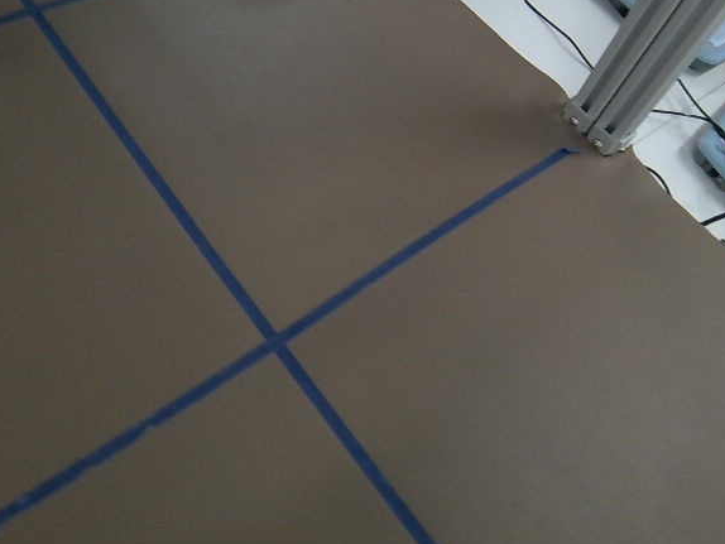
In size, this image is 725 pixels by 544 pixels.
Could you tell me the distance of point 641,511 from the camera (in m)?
0.417

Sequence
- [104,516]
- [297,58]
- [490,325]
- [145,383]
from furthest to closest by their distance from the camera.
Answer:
1. [297,58]
2. [490,325]
3. [145,383]
4. [104,516]

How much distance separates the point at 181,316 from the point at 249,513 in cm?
14.8

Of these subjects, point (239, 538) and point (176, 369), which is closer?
point (239, 538)

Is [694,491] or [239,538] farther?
[694,491]

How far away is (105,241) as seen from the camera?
0.455 meters

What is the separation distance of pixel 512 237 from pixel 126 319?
1.053 feet

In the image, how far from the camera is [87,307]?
0.429 meters

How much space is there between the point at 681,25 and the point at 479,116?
188 mm

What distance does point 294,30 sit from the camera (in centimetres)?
59.2

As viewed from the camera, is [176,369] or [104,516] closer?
[104,516]

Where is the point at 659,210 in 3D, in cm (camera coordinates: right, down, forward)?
(28.6, -6.0, 55.3)

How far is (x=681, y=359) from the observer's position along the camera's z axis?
0.481 meters

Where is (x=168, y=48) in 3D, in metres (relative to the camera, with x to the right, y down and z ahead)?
(-0.183, -0.212, 0.555)

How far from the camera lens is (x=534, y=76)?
2.010 ft

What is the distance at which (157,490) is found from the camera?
1.244 feet

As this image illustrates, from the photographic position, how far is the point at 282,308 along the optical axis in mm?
450

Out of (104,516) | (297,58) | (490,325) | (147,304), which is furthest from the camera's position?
(297,58)

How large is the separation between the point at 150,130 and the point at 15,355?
214 millimetres

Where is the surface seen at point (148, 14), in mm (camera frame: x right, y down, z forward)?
(-209, -251, 572)

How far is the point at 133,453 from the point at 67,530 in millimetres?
55

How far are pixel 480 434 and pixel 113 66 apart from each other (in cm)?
45.2

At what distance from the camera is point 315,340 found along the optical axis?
17.40 inches
